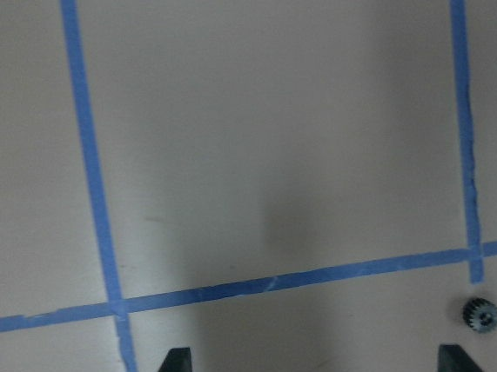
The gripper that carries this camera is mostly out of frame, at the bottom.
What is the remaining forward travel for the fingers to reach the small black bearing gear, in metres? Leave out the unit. 0.111
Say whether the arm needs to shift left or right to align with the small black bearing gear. right
